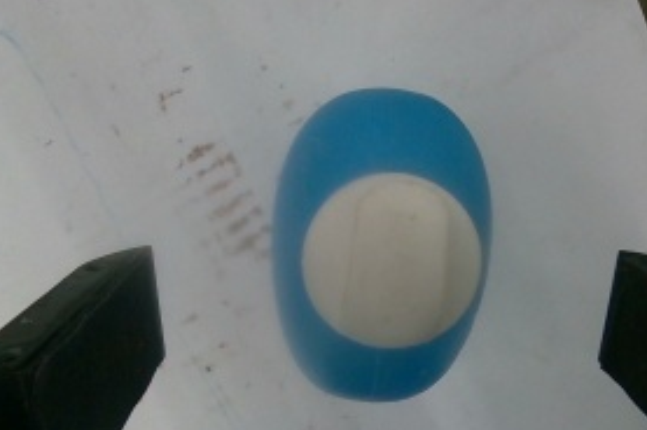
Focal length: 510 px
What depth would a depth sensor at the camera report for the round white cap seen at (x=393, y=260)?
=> About 3.7 inches.
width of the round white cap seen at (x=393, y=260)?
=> About 1.3 inches.
